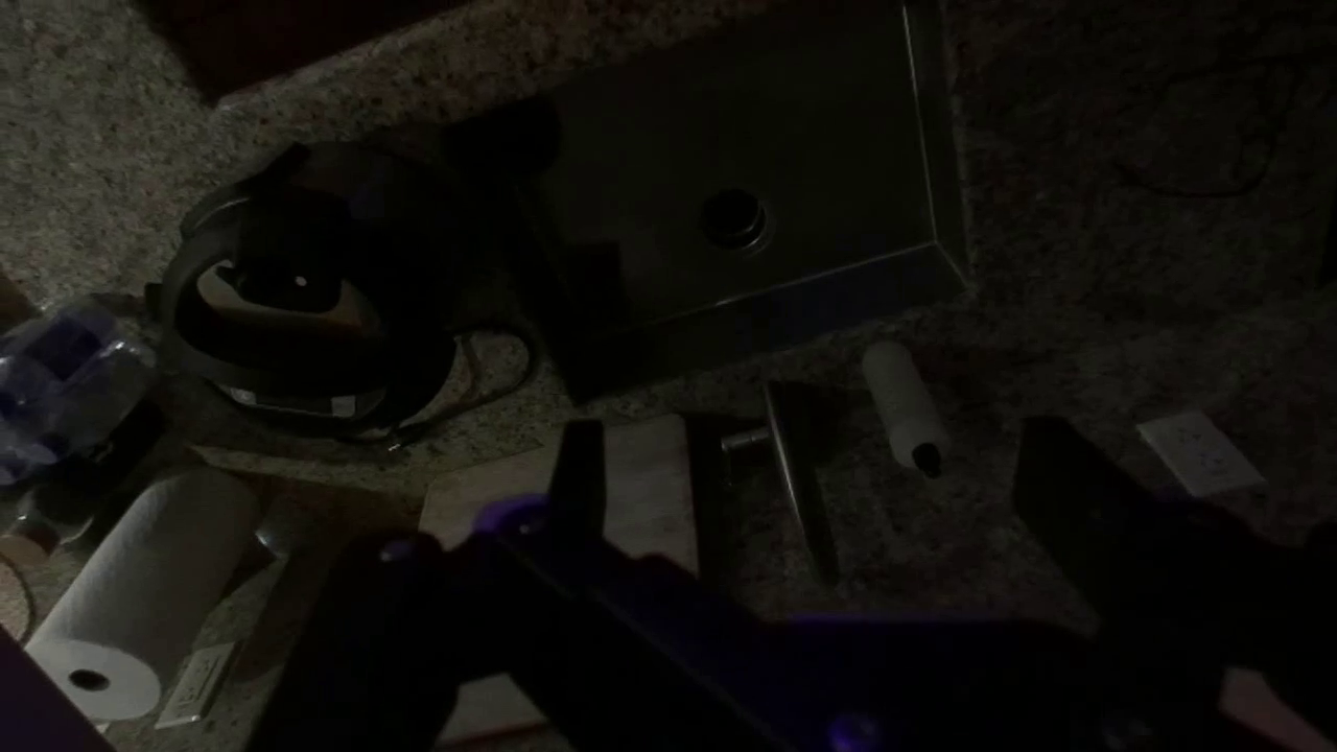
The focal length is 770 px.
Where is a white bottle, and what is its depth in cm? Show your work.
Location: (900, 397)
Edge pixels: (880, 419), (932, 399)
Apparent size = √((932 - 880)² + (419 - 399)²) = 56 px
Real size ≈ 6.5 cm
Distance = focal length × real size / apparent size = 770 × 6.5 / 56 = 89.4 cm
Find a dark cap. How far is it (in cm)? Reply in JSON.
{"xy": [925, 457], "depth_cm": 84.7}
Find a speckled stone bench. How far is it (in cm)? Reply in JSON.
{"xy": [84, 135], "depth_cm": 79.7}
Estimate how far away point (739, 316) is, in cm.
108.2
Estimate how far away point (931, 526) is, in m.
0.860
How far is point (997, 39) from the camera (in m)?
0.777
